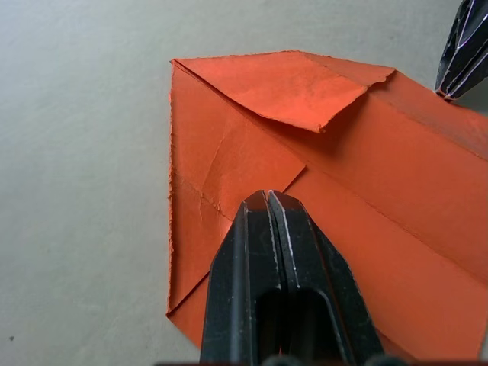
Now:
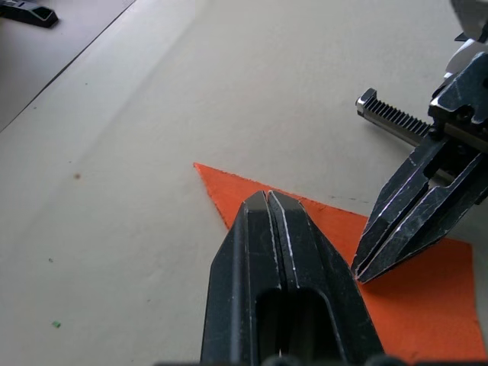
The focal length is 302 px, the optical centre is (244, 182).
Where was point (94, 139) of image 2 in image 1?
out of view
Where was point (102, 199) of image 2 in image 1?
out of view
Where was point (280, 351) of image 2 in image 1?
on the gripper
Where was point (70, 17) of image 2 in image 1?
out of view
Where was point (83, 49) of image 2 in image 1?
out of view
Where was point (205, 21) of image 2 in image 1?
out of view
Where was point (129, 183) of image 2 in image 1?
out of view
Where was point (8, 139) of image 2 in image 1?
out of view
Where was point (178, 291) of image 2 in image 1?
[13, 222]
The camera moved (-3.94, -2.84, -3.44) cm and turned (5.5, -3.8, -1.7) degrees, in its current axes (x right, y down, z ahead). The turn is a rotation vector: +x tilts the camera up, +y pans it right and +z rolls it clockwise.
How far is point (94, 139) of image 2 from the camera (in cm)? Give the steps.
Match in image 1: out of view, so can't triangulate
Depth by eye ~ 17.7 cm
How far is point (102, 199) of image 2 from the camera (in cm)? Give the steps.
Match in image 1: out of view, so can't triangulate
Depth by eye ~ 15.7 cm
